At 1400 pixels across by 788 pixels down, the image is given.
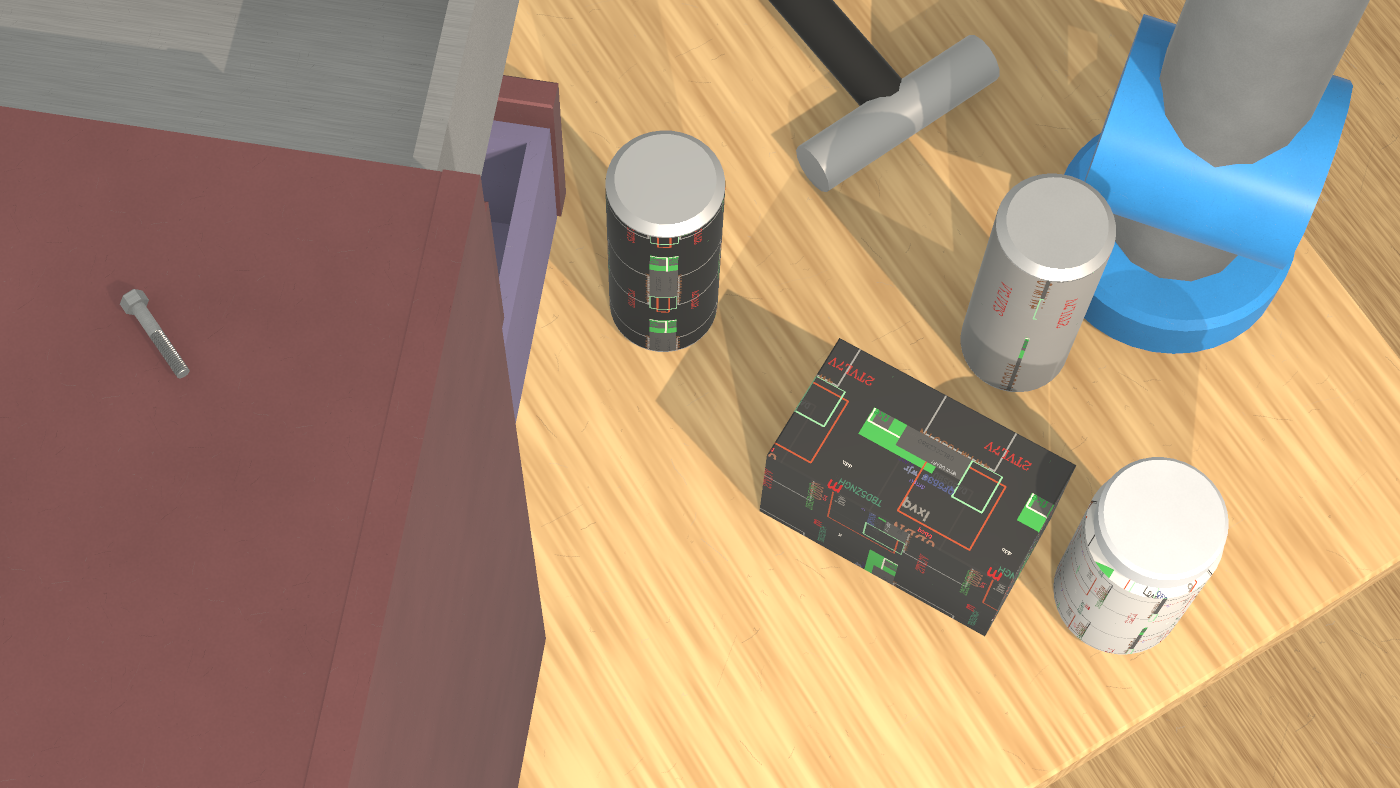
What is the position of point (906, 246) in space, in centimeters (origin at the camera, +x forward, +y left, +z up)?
(116.4, -10.3, 7.4)

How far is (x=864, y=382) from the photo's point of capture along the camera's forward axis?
105.2 centimetres

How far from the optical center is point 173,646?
23.78 inches

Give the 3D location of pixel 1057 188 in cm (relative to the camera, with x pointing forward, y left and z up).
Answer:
(102.7, -15.8, 9.1)

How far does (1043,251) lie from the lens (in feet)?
3.33

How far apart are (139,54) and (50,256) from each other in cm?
16.9

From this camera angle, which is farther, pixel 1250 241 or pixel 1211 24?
pixel 1250 241

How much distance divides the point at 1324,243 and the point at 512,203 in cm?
107.5

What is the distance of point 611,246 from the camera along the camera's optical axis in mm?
1062

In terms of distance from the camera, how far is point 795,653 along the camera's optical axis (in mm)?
1082

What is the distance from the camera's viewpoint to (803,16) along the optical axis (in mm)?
1188

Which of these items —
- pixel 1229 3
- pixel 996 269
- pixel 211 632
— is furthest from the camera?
pixel 996 269

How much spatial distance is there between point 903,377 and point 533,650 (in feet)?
0.68

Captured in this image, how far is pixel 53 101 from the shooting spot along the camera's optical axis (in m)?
0.79

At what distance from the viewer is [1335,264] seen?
1.89 metres

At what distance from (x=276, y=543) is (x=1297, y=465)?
0.65 metres

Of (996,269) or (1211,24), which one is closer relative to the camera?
(1211,24)
